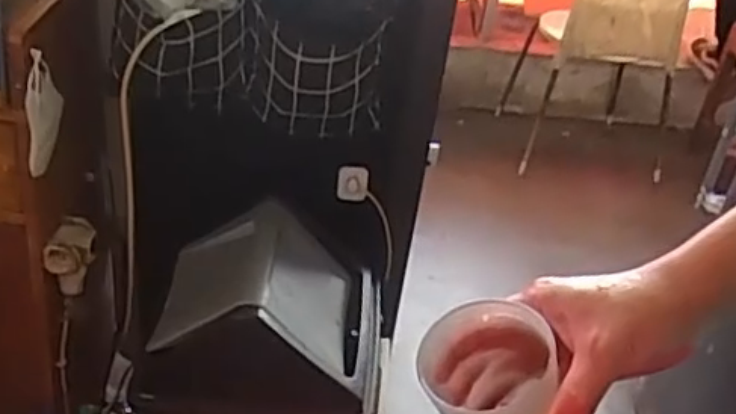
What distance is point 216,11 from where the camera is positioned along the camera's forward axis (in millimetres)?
1040

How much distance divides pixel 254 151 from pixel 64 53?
35.8cm

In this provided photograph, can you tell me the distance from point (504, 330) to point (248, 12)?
679 mm

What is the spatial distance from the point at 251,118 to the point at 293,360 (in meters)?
0.340

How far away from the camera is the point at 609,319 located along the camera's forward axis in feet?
1.589

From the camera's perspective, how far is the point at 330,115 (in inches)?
43.79

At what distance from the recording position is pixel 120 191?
51.06 inches

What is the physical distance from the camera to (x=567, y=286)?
0.517 m

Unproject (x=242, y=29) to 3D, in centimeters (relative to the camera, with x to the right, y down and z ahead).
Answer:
(-16.2, -22.4, 107.9)

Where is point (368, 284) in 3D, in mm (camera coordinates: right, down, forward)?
(-4, 121, 1316)

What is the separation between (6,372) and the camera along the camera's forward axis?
1.340m

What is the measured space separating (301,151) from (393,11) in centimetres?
28.8

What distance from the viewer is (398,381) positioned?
2077mm

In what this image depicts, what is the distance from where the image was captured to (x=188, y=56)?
107.5 cm

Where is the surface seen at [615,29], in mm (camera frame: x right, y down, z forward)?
(721, -522, 2625)

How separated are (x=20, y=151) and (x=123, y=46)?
0.205 metres

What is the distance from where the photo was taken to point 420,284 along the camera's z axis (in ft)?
7.477

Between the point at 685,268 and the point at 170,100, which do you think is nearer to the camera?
the point at 685,268

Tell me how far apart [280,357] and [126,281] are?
0.496 metres
